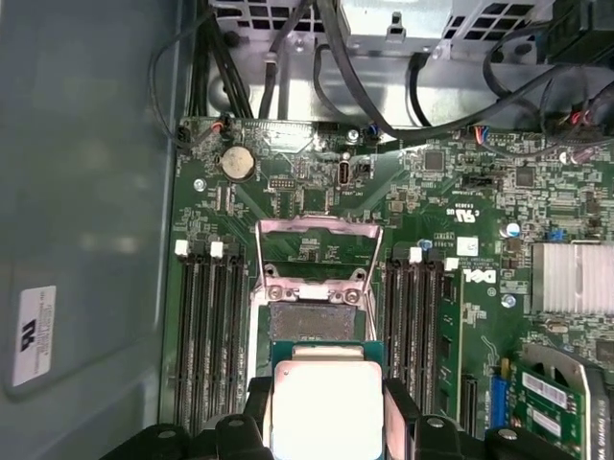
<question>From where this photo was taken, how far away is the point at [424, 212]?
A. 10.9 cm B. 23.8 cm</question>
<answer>B.</answer>
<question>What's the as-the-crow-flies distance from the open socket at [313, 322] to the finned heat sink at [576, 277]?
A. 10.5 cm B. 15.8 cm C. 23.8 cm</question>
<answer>B.</answer>
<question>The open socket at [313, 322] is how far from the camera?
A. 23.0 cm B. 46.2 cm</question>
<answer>A.</answer>
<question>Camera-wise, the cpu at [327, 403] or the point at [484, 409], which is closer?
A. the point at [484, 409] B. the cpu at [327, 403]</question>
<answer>B.</answer>
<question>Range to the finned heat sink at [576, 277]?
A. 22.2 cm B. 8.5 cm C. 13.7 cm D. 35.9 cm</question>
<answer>A.</answer>
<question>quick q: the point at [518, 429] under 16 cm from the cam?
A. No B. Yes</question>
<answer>B.</answer>
